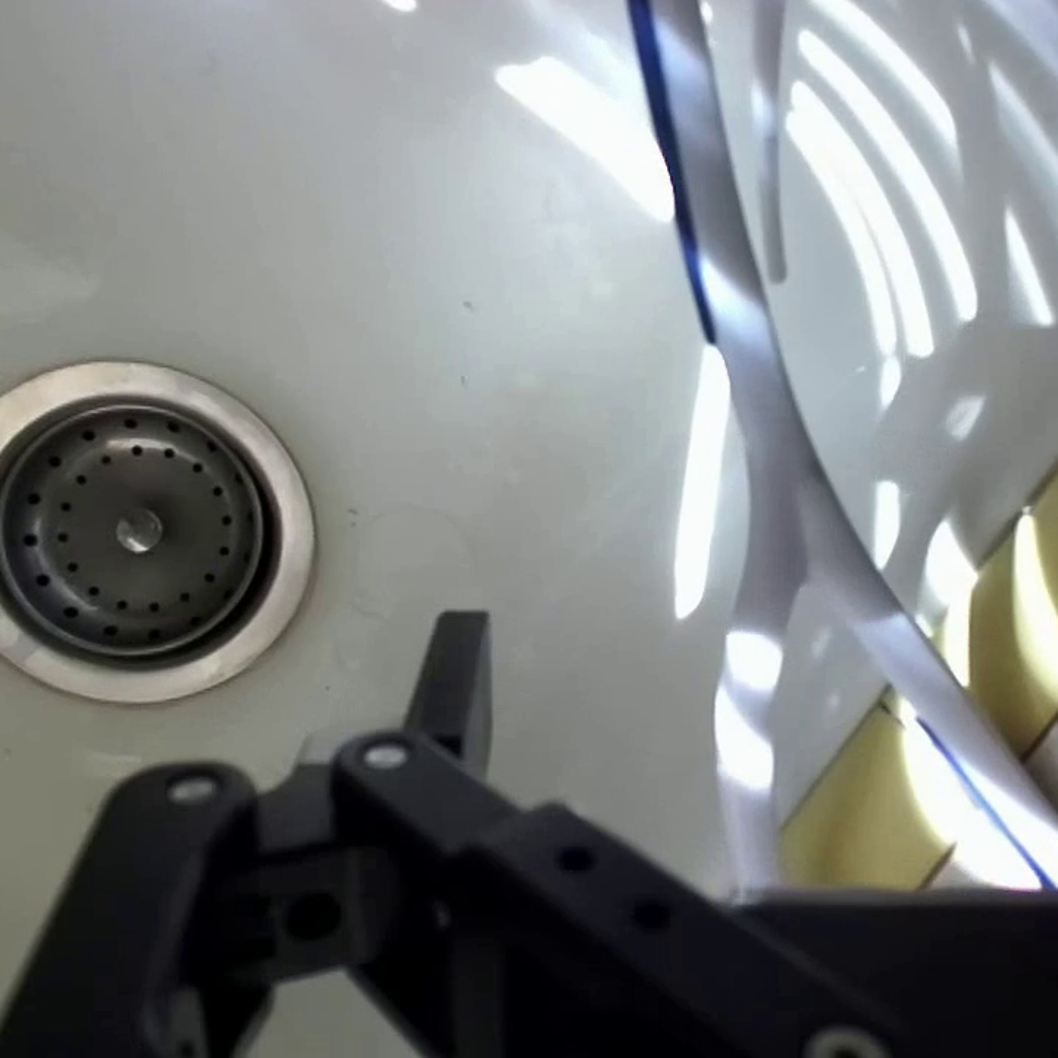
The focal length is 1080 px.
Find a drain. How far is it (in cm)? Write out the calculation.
Position in the image: (124, 501)
Edges: (71, 689), (177, 373)
Apparent span = sqrt((177 - 71)**2 + (689 - 373)**2) = 333 px
Real span ~ 10.7 cm
Distance = focal length * real span / apparent span = 1080 * 10.7 / 333 = 34.7 cm
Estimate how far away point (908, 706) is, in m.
0.21
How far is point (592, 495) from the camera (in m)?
0.35
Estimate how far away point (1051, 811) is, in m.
0.20
